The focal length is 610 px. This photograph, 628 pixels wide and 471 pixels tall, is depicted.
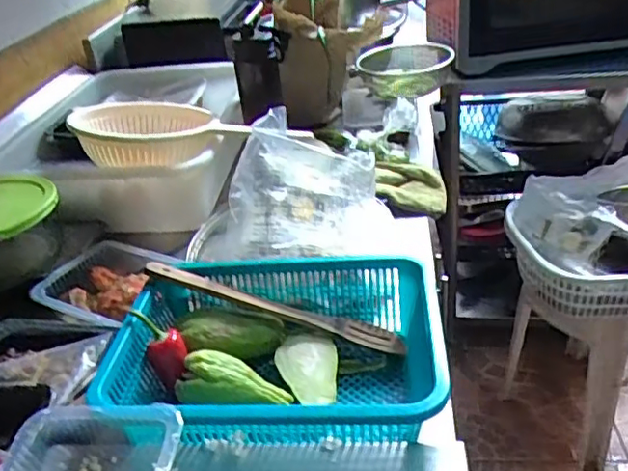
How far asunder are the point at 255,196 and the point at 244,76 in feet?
0.925

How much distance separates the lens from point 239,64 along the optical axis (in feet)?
3.021

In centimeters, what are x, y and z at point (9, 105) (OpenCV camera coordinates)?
(-50.8, -21.6, 101.6)

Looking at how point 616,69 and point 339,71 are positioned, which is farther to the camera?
point 616,69

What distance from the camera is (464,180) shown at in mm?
1689

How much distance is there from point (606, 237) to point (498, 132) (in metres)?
0.605

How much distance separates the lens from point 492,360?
5.525 feet

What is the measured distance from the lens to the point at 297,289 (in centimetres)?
68.3

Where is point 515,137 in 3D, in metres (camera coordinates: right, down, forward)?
(0.533, -0.259, 1.612)

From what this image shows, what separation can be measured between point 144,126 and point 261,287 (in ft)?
1.315

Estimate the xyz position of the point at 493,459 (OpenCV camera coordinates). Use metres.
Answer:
(0.428, 0.534, 1.452)

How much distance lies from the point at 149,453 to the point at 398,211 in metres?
0.488

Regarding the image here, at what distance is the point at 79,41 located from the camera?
1162 millimetres

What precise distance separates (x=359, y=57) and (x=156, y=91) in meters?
0.384

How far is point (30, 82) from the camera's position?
1.045 m

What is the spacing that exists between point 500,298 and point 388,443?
4.469 ft

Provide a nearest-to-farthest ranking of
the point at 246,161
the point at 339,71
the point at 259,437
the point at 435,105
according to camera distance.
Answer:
the point at 259,437, the point at 246,161, the point at 339,71, the point at 435,105

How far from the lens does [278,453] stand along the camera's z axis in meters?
0.528

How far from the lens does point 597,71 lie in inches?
52.12

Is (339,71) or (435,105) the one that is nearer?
(339,71)

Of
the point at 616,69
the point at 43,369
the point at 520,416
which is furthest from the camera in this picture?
the point at 520,416

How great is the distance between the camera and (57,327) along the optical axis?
0.687m

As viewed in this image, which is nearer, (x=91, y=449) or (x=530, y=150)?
(x=91, y=449)
